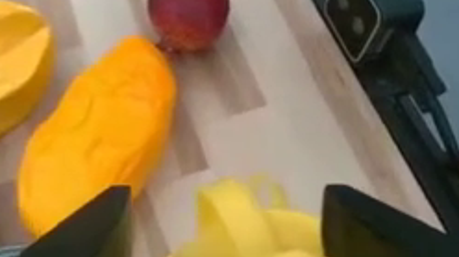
(1) If the photo were rotated 180 degrees, which side would the orange mango end up on, left or right?
A: right
B: left
Solution: A
(2) When the orange mango is dragged toward the photo's centre, which side of it leads, right or left?
A: left
B: right
Solution: B
